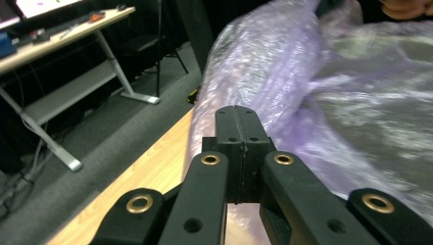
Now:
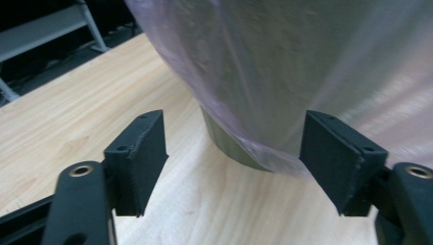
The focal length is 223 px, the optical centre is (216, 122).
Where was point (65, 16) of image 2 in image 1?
[99, 71]
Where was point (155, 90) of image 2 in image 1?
hidden
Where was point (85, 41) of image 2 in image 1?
[115, 88]
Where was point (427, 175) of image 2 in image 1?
on the gripper
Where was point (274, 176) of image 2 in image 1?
out of view
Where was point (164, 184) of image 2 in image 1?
out of view
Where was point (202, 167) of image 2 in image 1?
out of view
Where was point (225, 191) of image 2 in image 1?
out of view
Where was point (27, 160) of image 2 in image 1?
out of view
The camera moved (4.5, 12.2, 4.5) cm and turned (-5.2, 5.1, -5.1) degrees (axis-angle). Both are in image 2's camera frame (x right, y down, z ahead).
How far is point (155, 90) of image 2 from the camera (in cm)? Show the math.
In image 1: hidden, so can't triangulate
Estimated depth ≈ 32.9 cm
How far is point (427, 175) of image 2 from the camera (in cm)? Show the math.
In image 1: it moves with the camera, so can't triangulate
Estimated depth ≈ 6.5 cm
